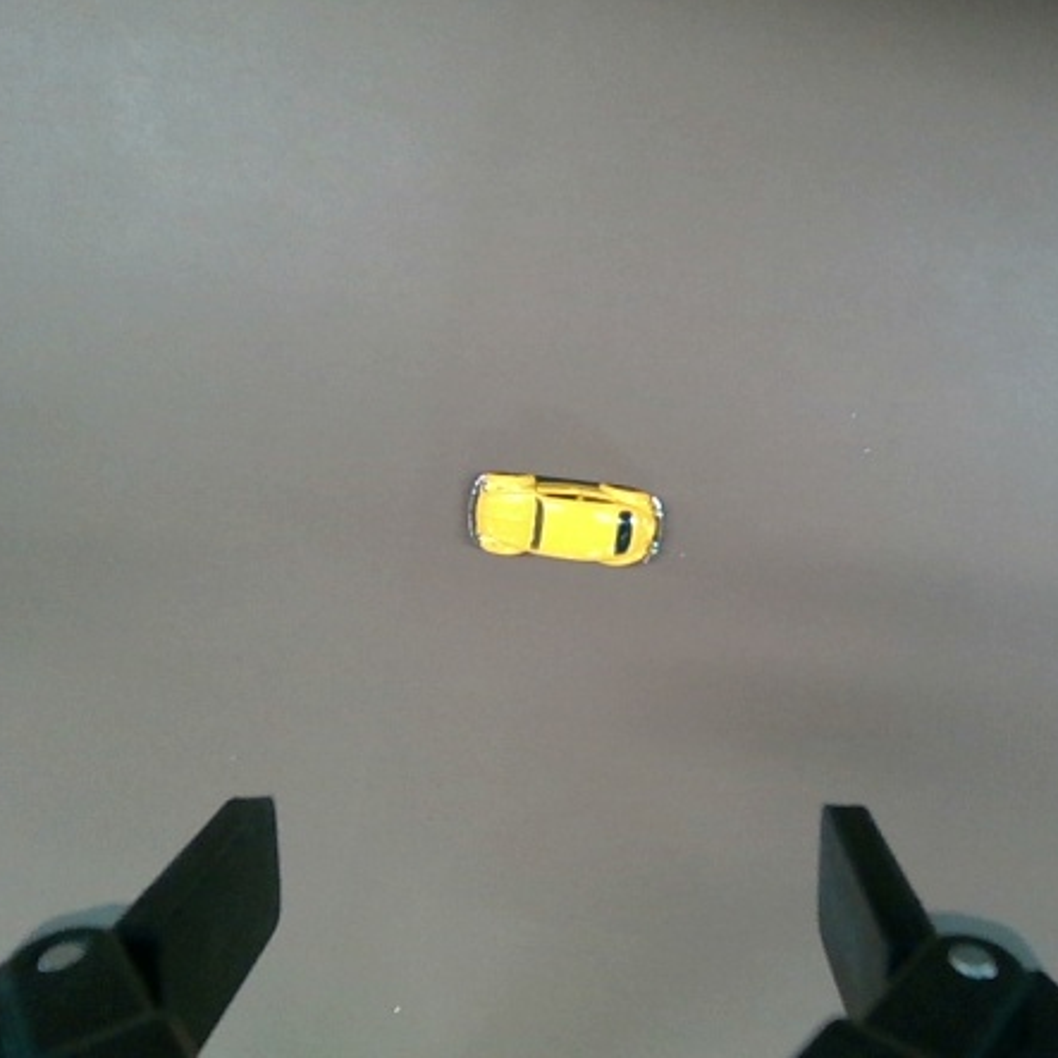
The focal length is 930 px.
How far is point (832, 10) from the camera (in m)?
0.517
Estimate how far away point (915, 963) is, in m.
0.107
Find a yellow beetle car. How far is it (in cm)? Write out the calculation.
Position in the image: (560, 519)
Endpoints: (468, 510), (660, 528)
Size in pixels = √((660 - 468)² + (528 - 510)²) = 193 px
Actual size ≈ 11.3 cm
Distance = focal length · actual size / size in pixels = 930 · 11.3 / 193 = 54.5 cm
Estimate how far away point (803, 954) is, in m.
0.619
